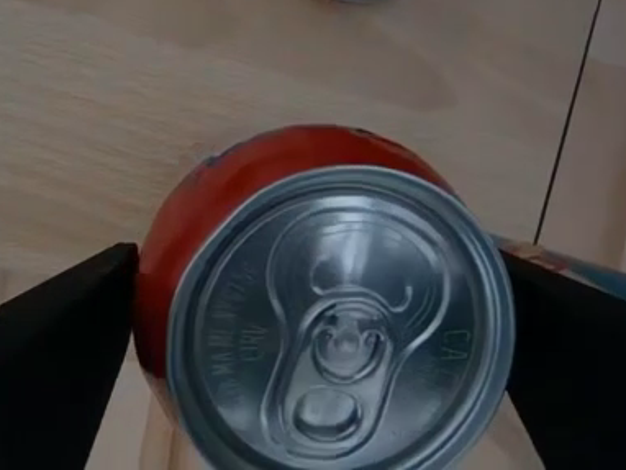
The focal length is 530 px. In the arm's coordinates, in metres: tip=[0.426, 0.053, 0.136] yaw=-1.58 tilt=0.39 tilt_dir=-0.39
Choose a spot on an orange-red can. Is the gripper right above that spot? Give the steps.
Orange-red can: pixel (331, 315)
Going straight down, the gripper lands at: (309, 272)
Offset right in the image ≈ -0.002 m
Offset up in the image ≈ -0.003 m
Image right, in the arm's axes = (cos(yaw), sin(yaw)) = (cos(-1.58), sin(-1.58)) = (-0.009, -1.000)
Image up, in the arm's axes = (-sin(yaw), cos(yaw)) = (1.000, -0.009)
Move = offset right × image right + offset up × image up = -0.002 × (-0.009, -1.000) + (-0.003) × (1.000, -0.009) = (-0.003, 0.002) m
New position = tip + move = (0.426, 0.053) + (-0.003, 0.002) = (0.423, 0.055) m
Distance to move = √((-0.003)² + 0.002²) = 0.004 m
Lined up (within 0.02 m)? 0.004 < 0.02, so yes
